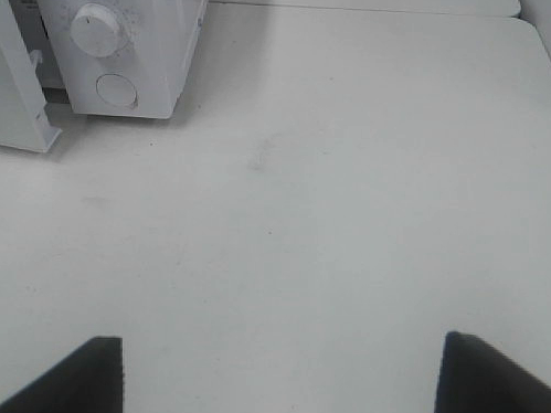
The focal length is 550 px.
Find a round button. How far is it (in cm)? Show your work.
Pixel: (116, 89)
Endpoints: (96, 90), (136, 90)
Span in pixels = 136 - 96 = 40 px
Physical span ≈ 3.6 cm
Distance from the camera = focal length · physical span / span in pixels = 550 · 3.6 / 40 = 49.5 cm
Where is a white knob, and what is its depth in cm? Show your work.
Pixel: (98, 32)
Endpoints: (80, 48), (115, 14)
Span in pixels = √((115 - 80)² + (48 - 14)²) = 49 px
Physical span ≈ 4.0 cm
Distance from the camera = focal length · physical span / span in pixels = 550 · 4.0 / 49 = 44.9 cm
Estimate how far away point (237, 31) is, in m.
0.644
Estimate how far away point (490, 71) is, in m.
0.608
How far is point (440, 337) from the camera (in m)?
0.398
